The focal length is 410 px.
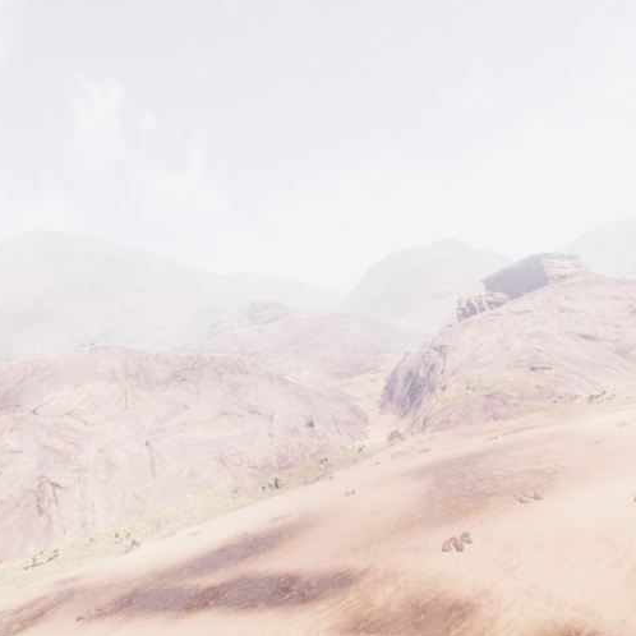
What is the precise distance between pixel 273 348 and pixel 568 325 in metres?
44.1

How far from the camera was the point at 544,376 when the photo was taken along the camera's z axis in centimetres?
2373

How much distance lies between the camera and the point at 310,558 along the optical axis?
926 cm

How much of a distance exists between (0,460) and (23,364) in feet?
43.9

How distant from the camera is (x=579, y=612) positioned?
4.72 meters

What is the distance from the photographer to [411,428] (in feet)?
88.6

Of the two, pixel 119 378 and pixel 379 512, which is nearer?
pixel 379 512

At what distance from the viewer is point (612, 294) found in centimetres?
2870

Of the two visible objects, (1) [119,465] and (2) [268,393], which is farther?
(2) [268,393]

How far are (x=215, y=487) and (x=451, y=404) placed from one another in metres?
14.5

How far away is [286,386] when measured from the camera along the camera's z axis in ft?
110

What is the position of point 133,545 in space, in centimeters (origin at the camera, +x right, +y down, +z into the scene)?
(-670, 836, 1543)

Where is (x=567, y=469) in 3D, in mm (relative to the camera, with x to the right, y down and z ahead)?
(6658, 4047, 10557)

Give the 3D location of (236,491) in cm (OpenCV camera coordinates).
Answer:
(-397, 864, 2067)

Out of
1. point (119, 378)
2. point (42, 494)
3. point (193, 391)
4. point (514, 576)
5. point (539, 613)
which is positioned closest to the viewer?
point (539, 613)

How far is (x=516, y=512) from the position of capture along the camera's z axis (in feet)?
27.6

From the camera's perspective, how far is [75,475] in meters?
22.5

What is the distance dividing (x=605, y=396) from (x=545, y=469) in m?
14.0

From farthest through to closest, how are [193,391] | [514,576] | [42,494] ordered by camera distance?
[193,391] → [42,494] → [514,576]

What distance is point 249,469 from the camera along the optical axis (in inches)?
955

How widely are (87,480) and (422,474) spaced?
17.7 metres

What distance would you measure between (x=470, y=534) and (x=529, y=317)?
26242mm
